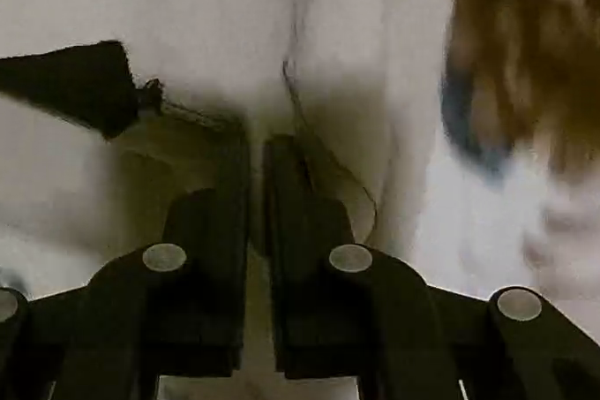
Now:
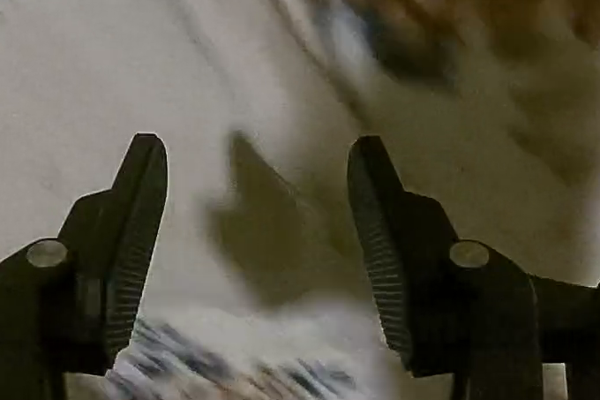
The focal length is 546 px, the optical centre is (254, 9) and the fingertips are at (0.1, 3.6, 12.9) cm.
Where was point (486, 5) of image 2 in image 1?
[563, 128]
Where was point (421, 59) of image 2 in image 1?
[487, 144]
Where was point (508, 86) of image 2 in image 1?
[546, 203]
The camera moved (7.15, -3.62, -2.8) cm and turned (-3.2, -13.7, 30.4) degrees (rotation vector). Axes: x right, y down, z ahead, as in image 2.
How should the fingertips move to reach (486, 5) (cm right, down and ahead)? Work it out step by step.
In image 1: (563, 128)
Lens distortion: too large to triangulate
Depth by eye ~ 16.2 cm
Right of the camera ~ 7.4 cm
Down from the camera ~ -0.1 cm
From the fingertips = (right, down, depth) - fingertips = (7.4, -0.1, 16.2) - (0.1, 3.6, 12.9) = (7.3, -3.7, 3.3) cm
If I closed now, would that point be between the fingertips? no
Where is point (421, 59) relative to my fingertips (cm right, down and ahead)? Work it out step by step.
In image 1: (487, 144)
Lens distortion: too large to triangulate
Depth by eye ~ 17.8 cm
Right of the camera ~ 5.7 cm
Down from the camera ~ 1.7 cm
From the fingertips = (right, down, depth) - fingertips = (5.7, 1.7, 17.8) - (0.1, 3.6, 12.9) = (5.6, -1.9, 4.9) cm
If I closed now, would that point be between the fingertips? no
